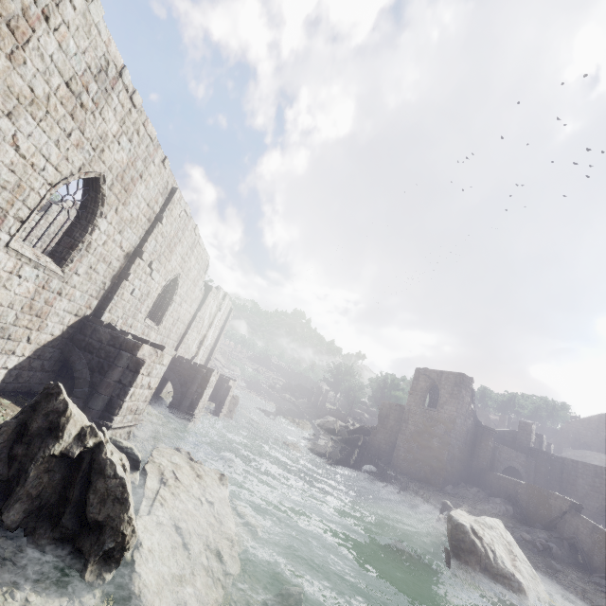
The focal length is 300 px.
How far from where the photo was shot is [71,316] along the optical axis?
10.7m

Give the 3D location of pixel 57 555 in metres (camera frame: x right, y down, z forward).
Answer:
(-4.46, 4.58, 5.50)

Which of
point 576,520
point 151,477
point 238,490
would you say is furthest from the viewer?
point 576,520

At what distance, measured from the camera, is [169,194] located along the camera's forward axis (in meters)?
13.5

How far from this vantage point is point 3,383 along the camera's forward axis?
9000 millimetres

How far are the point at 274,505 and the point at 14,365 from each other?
1240 centimetres

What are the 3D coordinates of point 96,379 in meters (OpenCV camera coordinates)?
(-7.28, 2.68, 10.66)

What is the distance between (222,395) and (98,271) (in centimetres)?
2025

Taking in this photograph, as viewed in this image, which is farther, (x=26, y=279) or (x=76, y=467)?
(x=26, y=279)

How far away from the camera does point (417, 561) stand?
522 inches

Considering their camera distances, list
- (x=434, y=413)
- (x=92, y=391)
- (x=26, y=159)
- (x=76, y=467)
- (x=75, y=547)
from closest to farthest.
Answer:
1. (x=75, y=547)
2. (x=76, y=467)
3. (x=26, y=159)
4. (x=92, y=391)
5. (x=434, y=413)

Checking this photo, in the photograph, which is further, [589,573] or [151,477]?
[589,573]

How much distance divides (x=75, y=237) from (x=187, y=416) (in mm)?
13514

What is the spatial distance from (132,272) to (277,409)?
175ft

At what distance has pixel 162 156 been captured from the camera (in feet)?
39.6

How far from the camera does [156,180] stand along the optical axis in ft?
40.2

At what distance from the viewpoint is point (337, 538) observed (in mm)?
14906

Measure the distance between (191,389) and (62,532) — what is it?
14.6 metres

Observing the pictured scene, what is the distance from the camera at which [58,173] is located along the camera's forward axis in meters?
8.26

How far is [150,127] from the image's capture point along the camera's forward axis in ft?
35.1

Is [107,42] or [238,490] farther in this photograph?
[238,490]

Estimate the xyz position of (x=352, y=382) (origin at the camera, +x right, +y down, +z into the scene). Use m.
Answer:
(12.04, 19.15, 73.38)

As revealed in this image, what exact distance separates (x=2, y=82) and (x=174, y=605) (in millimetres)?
11193
